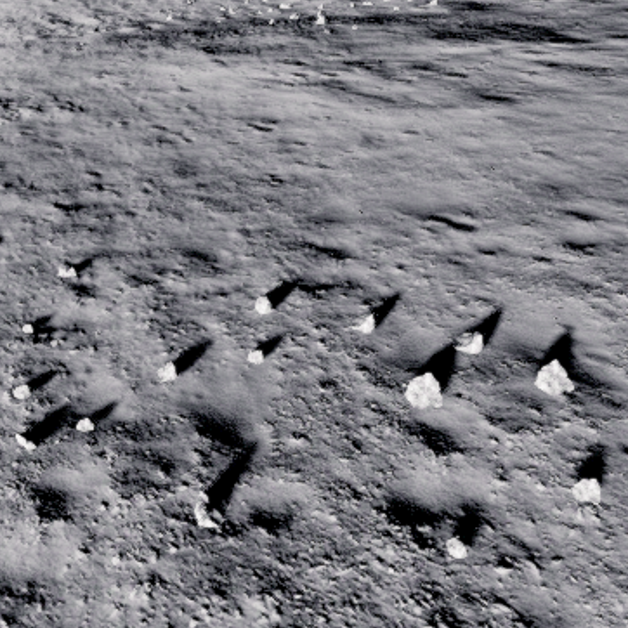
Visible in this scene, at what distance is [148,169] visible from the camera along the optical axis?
41.1ft

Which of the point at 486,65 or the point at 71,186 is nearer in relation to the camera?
the point at 71,186

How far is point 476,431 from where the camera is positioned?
20.0 ft

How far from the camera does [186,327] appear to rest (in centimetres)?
776

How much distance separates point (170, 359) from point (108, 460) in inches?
69.3

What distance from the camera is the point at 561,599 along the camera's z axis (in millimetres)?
4577

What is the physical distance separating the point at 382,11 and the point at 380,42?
5427 mm

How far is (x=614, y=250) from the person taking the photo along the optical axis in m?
9.06

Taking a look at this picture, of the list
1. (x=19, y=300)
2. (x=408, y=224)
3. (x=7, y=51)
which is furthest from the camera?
(x=7, y=51)

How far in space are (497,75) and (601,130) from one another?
472cm

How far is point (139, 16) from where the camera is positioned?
2775 cm

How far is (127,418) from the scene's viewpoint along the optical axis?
6.28m

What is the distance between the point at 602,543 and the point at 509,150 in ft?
30.4

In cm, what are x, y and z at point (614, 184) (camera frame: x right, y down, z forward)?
(523, -218, 1091)

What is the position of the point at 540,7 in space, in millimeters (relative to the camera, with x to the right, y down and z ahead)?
(8192, -11163, 23402)

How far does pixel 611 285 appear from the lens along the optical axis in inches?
327

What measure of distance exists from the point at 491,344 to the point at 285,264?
3.42 m

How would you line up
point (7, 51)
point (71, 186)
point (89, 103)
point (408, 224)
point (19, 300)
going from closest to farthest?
point (19, 300) → point (408, 224) → point (71, 186) → point (89, 103) → point (7, 51)

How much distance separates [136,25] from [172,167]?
58.3 feet

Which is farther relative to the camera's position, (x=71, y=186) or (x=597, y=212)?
(x=71, y=186)

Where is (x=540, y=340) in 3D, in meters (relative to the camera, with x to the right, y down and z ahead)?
(2.78, 0.40, 7.35)

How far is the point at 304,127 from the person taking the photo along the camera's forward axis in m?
14.2

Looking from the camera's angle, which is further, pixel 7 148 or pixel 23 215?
pixel 7 148
